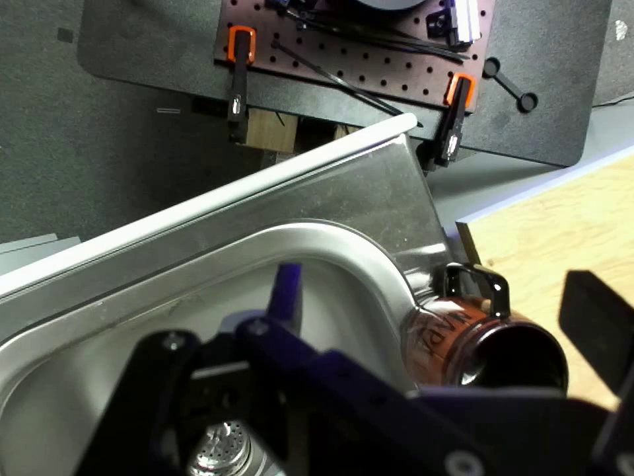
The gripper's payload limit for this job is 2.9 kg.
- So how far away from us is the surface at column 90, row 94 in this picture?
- approx. 49.6 inches
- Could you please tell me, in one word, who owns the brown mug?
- Unknown
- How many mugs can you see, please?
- One mug
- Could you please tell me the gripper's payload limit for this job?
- 2.9 kg
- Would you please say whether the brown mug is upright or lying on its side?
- Lying on its side
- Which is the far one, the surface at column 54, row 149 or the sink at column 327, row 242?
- the surface at column 54, row 149
